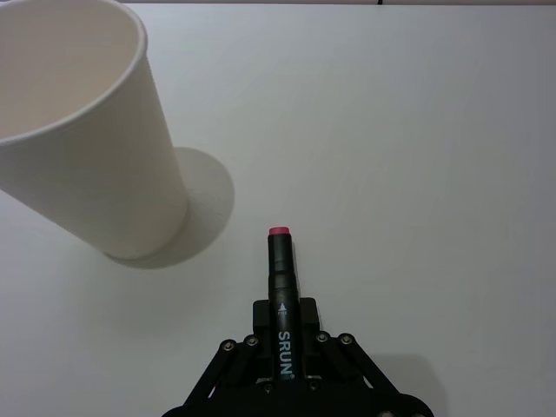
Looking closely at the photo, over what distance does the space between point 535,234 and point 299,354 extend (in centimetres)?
16.5

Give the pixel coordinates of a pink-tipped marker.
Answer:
(280, 270)

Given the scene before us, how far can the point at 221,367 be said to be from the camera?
5.34 inches

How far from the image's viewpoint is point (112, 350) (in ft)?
0.625

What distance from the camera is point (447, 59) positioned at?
11.31 inches

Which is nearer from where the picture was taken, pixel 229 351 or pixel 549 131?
pixel 229 351

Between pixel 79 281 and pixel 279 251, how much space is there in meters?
0.132

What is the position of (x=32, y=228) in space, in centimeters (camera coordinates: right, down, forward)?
(-16.7, 1.4, 23.2)

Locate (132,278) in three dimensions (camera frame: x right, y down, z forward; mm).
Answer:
(-89, 43, 210)

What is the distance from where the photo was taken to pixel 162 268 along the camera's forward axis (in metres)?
0.213

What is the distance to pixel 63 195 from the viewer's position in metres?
0.138

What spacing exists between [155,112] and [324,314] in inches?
5.34

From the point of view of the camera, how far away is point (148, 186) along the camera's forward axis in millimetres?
165

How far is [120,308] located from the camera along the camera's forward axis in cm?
20.2

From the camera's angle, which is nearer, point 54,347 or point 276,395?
point 276,395

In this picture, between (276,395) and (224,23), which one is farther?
(224,23)

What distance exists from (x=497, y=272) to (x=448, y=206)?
1.90 inches

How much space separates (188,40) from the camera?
321 millimetres
